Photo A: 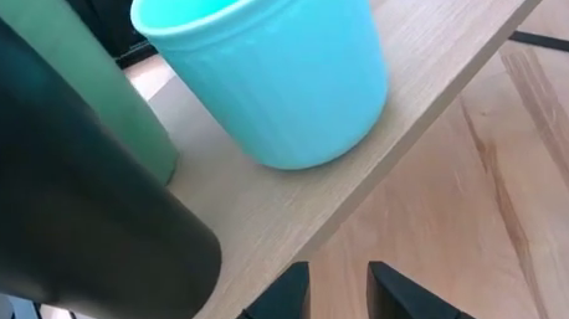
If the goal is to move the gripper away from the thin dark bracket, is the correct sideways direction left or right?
Left.
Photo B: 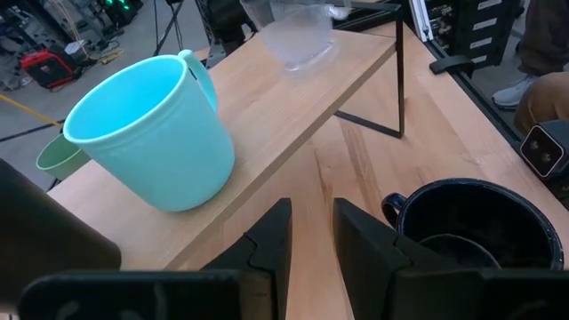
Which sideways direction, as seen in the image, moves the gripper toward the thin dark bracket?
Right.
